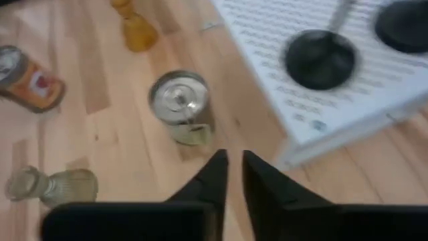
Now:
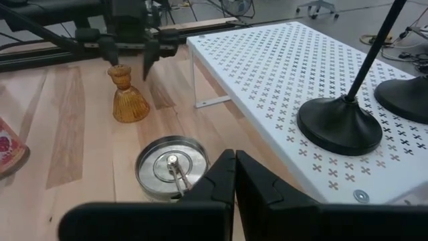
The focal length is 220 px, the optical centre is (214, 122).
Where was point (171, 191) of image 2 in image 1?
[179, 118]
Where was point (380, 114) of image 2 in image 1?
[368, 44]
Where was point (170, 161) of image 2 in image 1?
[176, 94]
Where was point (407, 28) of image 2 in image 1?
out of view
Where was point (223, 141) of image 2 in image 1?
[228, 66]
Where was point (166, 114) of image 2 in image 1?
[174, 40]
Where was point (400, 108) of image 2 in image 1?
[390, 36]
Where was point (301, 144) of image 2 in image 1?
[282, 81]
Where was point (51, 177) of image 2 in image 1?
[87, 105]
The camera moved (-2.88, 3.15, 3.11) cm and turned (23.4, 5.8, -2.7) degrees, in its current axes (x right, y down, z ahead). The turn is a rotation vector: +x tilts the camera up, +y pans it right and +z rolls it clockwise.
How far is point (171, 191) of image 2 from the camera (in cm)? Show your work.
Same point in image 1: (179, 118)
Lens distortion: small
Corrected for the turn = (179, 118) rotated by (-23.4, -5.8, 2.7) degrees = (150, 211)
Shift in x = 150 − 171 = -21 px
Pixels from centre = 150 − 214 = -64 px
Depth = (focal length × move right − pixels from centre × move ahead) ÷ shift = (220 × (-2.88) − (-64) × 3.11) ÷ (-21) = (-633.6 − (-199.04)) ÷ (-21) = -434.56 ÷ (-21) = 20.7 cm
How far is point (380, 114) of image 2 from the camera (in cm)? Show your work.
Same point in image 1: (368, 44)
Lens distortion: small
Corrected for the turn = (368, 44) rotated by (-23.4, -5.8, 2.7) degrees = (332, 145)
Shift in x = 332 − 380 = -48 px
Pixels from centre = 332 − 214 = 118 px
Depth = (focal length × move right − pixels from centre × move ahead) ÷ shift = (220 × (-2.88) − 118 × 3.11) ÷ (-48) = (-633.6 − 366.98) ÷ (-48) = -1000.58 ÷ (-48) = 20.8 cm
